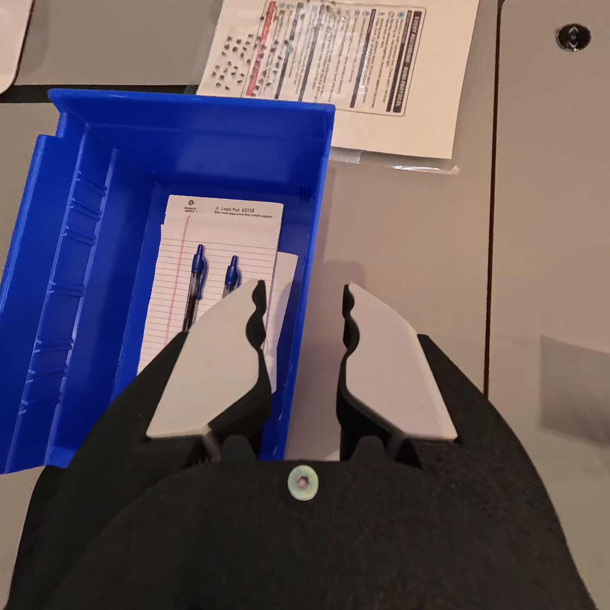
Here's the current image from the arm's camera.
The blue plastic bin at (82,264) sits 9 inches from the camera.
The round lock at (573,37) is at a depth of 11 inches.
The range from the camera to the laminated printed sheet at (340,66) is 11 inches.
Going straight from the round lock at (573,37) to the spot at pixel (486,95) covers 6 inches.
